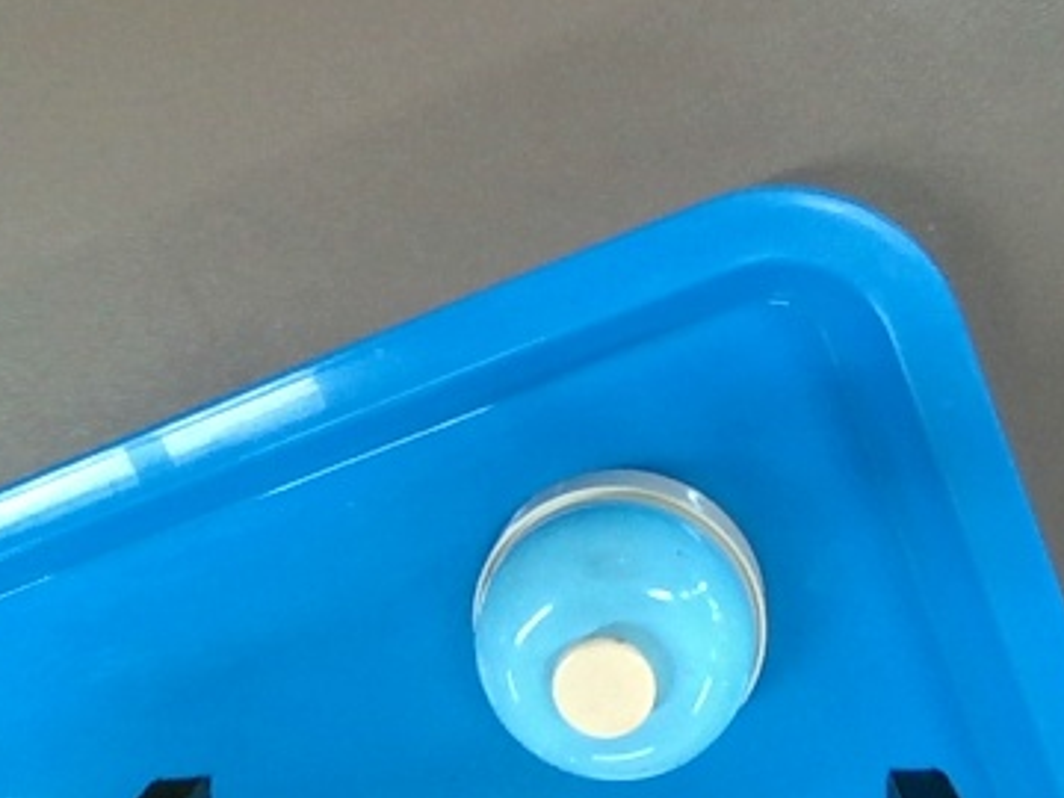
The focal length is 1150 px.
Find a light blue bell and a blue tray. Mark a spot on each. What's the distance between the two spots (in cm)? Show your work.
Light blue bell: pixel (619, 625), depth ≈ 22.1 cm
Blue tray: pixel (28, 642), depth ≈ 27.4 cm
Gap in the image plane ≈ 14.4 cm
Depth gap = 27.4 - 22.1 = 5.3 cm
Distance = √(gap in the image plane² + depth gap²) = √(14.4² + 5.3²) = 15.3 cm
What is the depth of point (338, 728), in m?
0.27
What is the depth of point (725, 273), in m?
0.22
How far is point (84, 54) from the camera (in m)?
0.25
